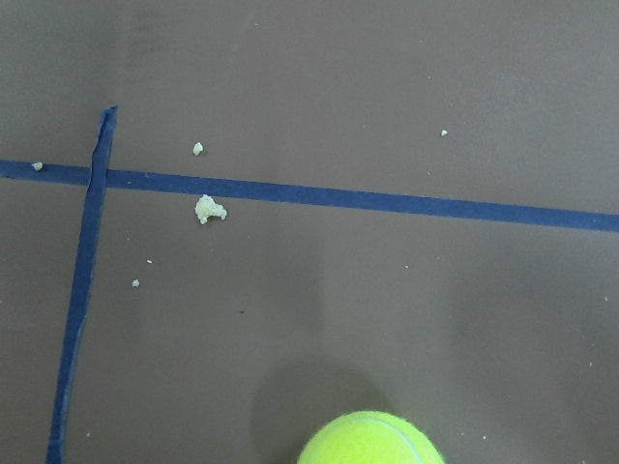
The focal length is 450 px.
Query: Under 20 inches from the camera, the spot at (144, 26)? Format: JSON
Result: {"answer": true}
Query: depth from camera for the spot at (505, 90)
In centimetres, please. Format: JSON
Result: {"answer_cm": 25.7}
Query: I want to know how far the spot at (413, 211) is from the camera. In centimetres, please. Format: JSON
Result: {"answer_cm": 24.7}
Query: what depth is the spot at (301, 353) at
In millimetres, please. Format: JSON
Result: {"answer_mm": 236}
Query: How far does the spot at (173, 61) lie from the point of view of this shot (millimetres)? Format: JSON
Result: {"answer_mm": 251}
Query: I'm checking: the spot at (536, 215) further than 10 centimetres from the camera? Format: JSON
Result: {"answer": true}
